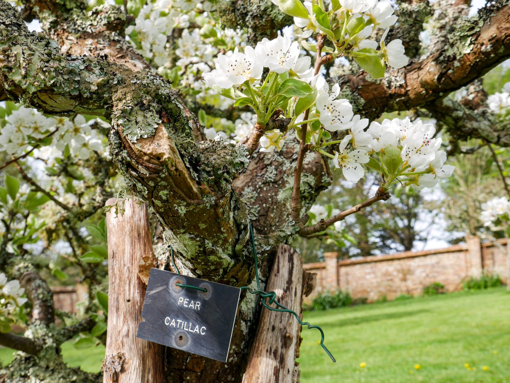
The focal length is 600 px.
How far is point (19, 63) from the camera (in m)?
0.499
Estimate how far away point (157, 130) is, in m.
0.476
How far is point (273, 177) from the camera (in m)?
0.710
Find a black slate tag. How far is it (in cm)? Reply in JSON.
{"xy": [189, 314], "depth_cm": 57.4}
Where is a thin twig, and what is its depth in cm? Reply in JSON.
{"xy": [344, 214], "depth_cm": 54.9}
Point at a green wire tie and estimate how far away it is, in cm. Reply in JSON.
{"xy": [263, 294], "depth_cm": 59.5}
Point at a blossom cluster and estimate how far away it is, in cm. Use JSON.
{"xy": [394, 152], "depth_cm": 51.0}
